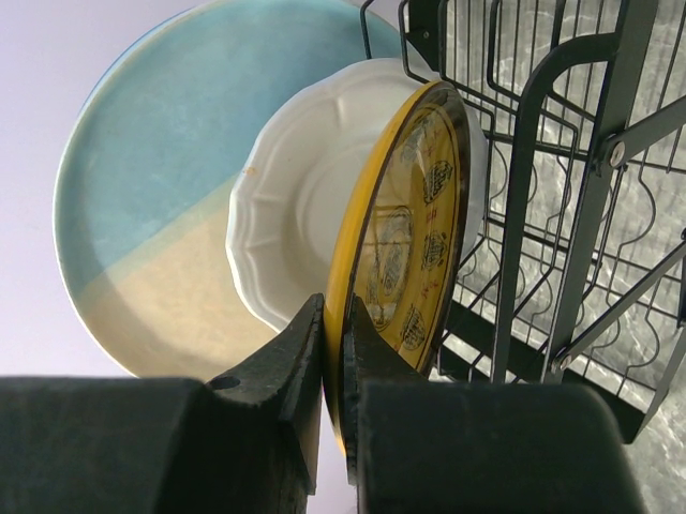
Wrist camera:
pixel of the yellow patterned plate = (414, 246)
